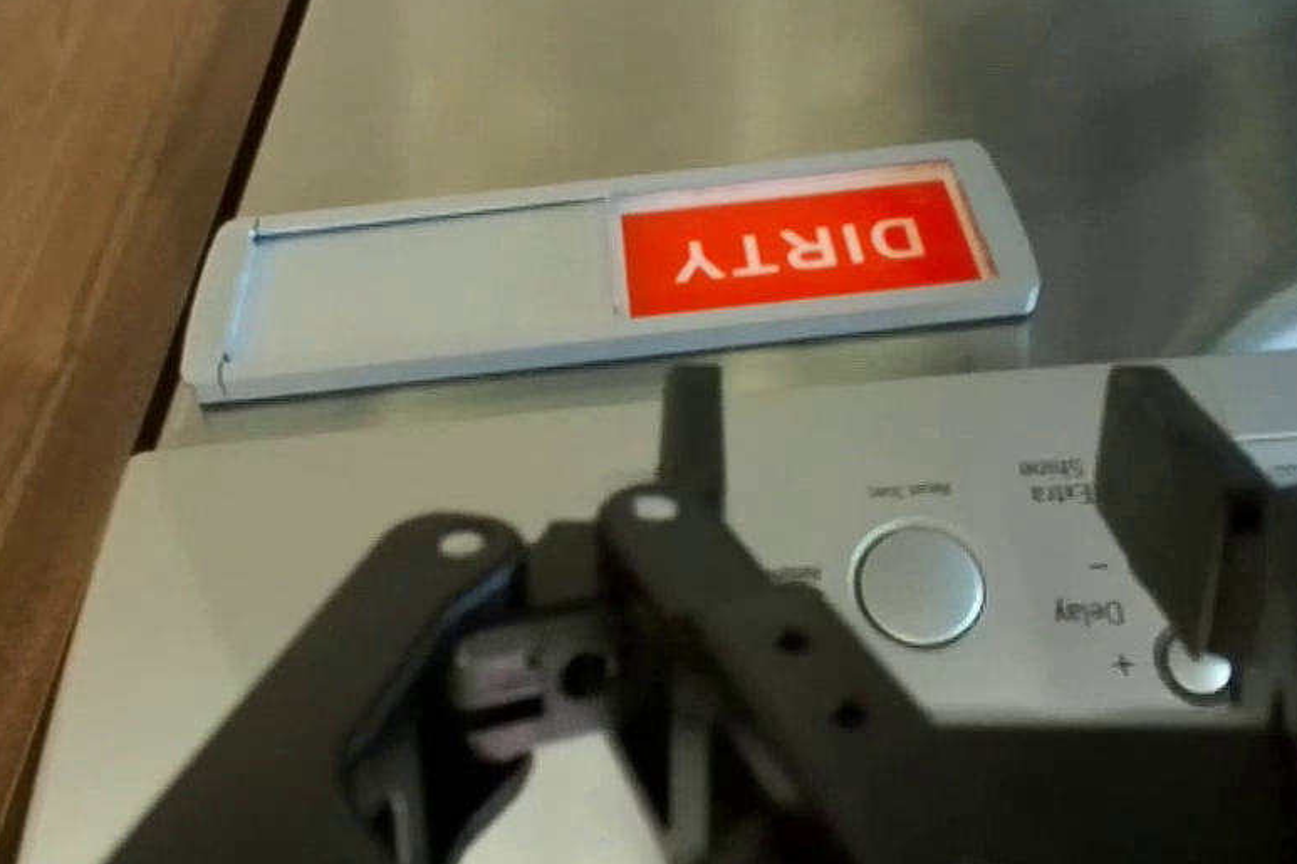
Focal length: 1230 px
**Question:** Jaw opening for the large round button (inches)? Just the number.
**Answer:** 0.8

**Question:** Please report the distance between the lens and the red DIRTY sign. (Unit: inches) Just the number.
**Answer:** 10.5

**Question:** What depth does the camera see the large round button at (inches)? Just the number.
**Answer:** 8.1

